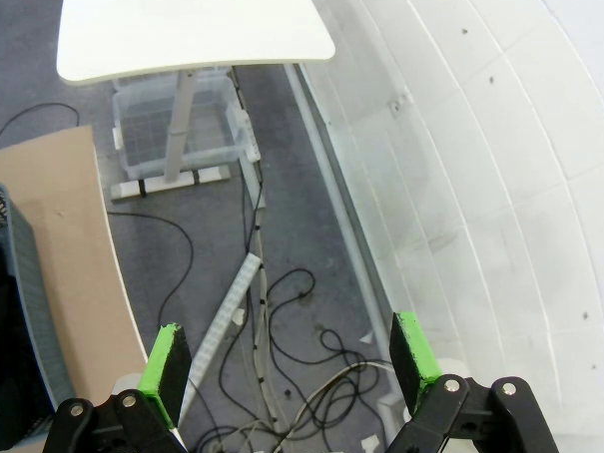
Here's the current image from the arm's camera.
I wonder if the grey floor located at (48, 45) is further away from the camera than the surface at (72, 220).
yes
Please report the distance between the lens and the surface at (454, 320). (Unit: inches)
48 in
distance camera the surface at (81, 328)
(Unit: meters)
0.43 m
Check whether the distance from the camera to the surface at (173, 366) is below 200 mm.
yes
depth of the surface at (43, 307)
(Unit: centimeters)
38 cm
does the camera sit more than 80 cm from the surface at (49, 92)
yes
